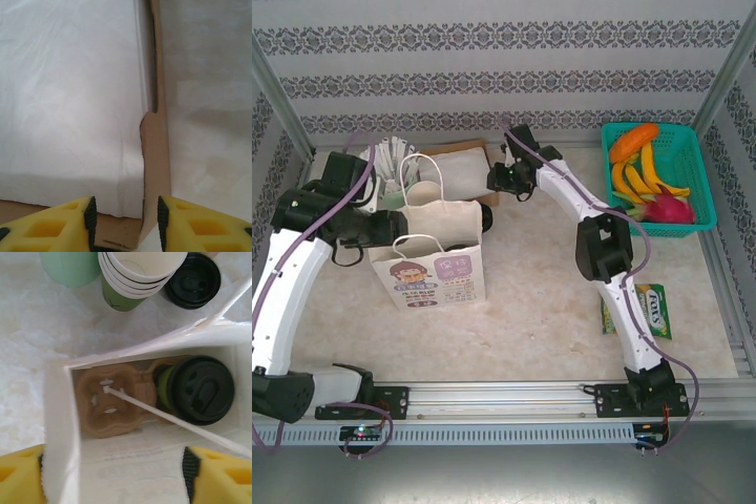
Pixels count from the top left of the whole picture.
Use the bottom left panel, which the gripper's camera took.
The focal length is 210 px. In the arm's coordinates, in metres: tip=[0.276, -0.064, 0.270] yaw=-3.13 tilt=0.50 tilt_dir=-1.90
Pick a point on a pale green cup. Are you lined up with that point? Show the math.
Pale green cup: at (69, 268)
Spot straight below the gripper: (91, 402)
Error right in the picture ≈ -0.035 m
Error up in the picture ≈ 0.190 m
Picture right, in the arm's axes = (cos(yaw), sin(yaw)) = (cos(-3.13), sin(-3.13)) = (-1.000, -0.012)
Picture up, in the arm's axes = (-sin(yaw), cos(yaw)) = (0.012, -1.000)
Move = error right × picture right + error up × picture up = -0.035 × (-1.000, -0.012) + 0.190 × (0.012, -1.000) = (0.037, -0.190) m
Goal = tip + move = (0.276, -0.064) + (0.037, -0.190) = (0.313, -0.254) m
Length of the move = √(0.037² + (-0.190)²) = 0.194 m
Lined up (within 0.02 m)? 0.194 ≥ 0.02, so no
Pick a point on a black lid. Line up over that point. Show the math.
Black lid: at (193, 281)
Spot straight below the gripper: (91, 402)
Error right in the picture ≈ 0.169 m
Error up in the picture ≈ 0.208 m
Picture right, in the arm's axes = (cos(yaw), sin(yaw)) = (cos(-3.13), sin(-3.13)) = (-1.000, -0.012)
Picture up, in the arm's axes = (-sin(yaw), cos(yaw)) = (0.012, -1.000)
Move = error right × picture right + error up × picture up = 0.169 × (-1.000, -0.012) + 0.208 × (0.012, -1.000) = (-0.167, -0.210) m
Goal = tip + move = (0.276, -0.064) + (-0.167, -0.210) = (0.109, -0.274) m
Length of the move = √((-0.167)² + (-0.210)²) = 0.268 m
Lined up before moving (within 0.02 m)? 0.268 ≥ 0.02, so no
